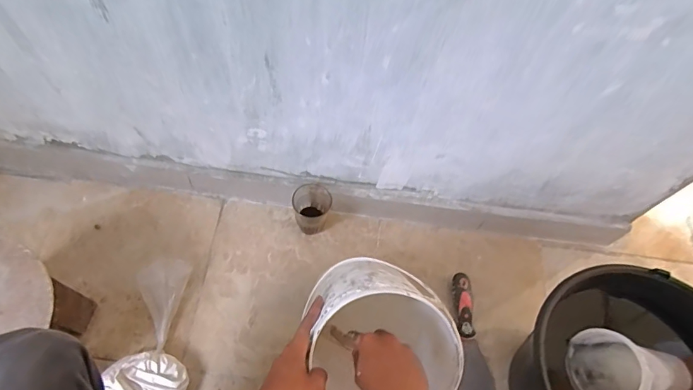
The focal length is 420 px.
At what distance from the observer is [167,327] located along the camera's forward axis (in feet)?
2.142

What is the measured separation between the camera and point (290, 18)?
1.528ft

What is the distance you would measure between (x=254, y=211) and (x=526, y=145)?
45.9cm

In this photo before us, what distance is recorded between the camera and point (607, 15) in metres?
0.441

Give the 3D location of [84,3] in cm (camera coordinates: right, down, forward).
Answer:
(-29.4, -21.5, 45.9)

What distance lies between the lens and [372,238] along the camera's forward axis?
778 millimetres

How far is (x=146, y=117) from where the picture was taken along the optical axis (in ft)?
2.058

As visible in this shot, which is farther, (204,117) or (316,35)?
(204,117)

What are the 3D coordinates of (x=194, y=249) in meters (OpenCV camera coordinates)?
(-0.268, 0.095, 0.719)

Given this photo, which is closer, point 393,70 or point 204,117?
point 393,70

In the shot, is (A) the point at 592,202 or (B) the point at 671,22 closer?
(B) the point at 671,22

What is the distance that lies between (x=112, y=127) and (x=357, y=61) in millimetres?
411

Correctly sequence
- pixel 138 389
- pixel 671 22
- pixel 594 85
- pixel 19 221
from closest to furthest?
1. pixel 671 22
2. pixel 594 85
3. pixel 138 389
4. pixel 19 221

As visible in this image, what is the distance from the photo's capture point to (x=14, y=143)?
0.703m

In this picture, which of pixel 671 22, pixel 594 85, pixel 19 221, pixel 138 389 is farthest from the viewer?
pixel 19 221

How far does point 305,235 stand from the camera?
76.4cm

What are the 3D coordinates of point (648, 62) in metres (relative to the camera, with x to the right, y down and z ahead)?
(0.321, -0.142, 0.488)

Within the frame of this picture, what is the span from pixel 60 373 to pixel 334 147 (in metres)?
0.447

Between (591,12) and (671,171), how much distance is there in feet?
1.068

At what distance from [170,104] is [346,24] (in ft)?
0.959

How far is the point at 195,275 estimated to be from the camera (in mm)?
699

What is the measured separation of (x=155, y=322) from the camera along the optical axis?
63.8cm

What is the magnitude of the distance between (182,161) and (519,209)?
588mm
